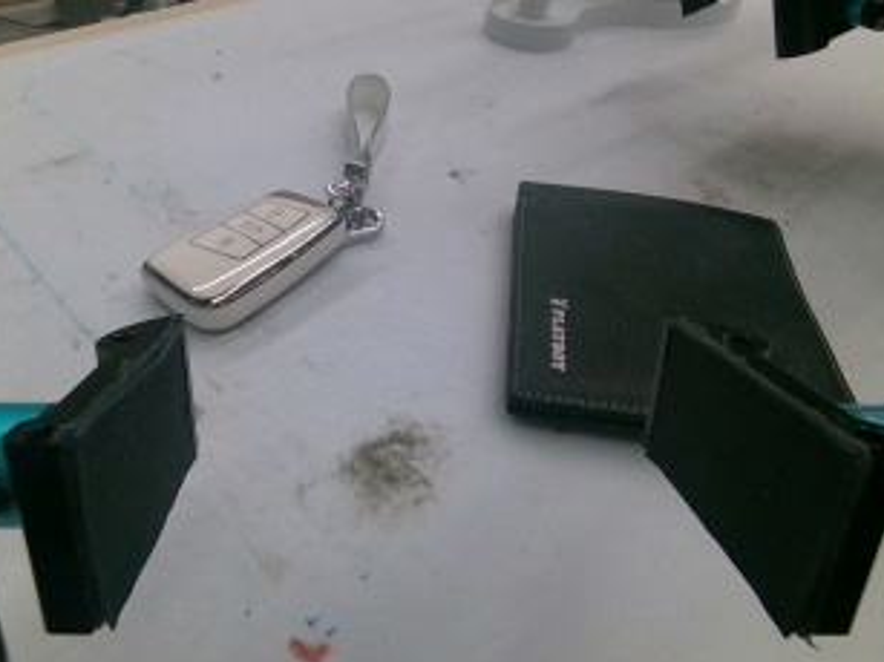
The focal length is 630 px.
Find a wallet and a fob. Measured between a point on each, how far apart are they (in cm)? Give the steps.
Wallet: pixel (632, 260), depth ≈ 22.2 cm
Fob: pixel (228, 269), depth ≈ 20.5 cm
Gap in the image plane ≈ 14.0 cm
Depth gap = 22.2 - 20.5 = 1.7 cm
Straight-line distance = √(gap in the image plane² + depth gap²) = √(14.0² + 1.7²) = 14.1 cm
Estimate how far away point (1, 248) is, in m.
0.236
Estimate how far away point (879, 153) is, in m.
0.317
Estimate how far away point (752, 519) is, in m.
0.080
